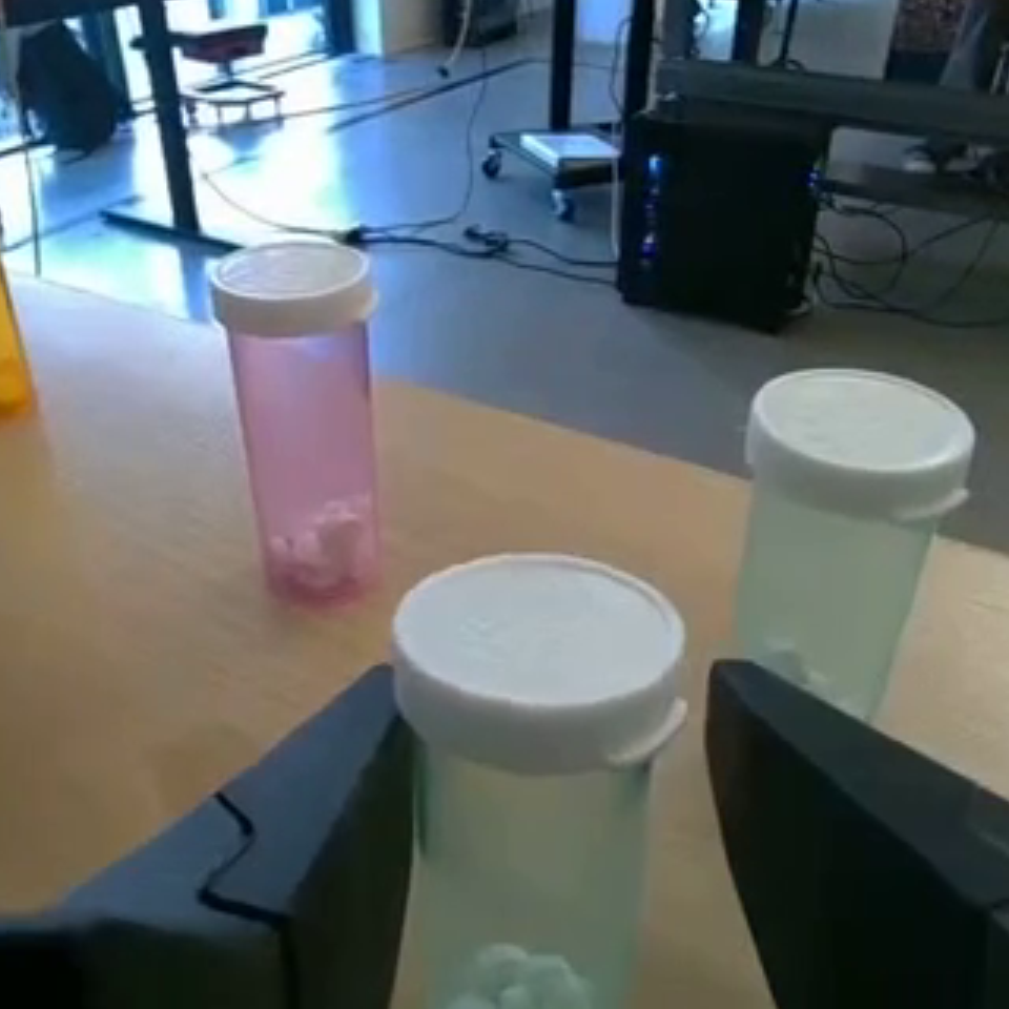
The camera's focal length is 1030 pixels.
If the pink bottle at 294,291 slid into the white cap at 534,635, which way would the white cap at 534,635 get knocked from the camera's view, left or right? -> right
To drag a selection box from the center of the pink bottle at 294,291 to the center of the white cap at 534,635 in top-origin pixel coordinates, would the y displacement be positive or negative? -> positive
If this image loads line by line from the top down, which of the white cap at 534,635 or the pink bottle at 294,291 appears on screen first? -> the pink bottle
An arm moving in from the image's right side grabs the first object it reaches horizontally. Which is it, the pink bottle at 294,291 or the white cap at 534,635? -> the white cap
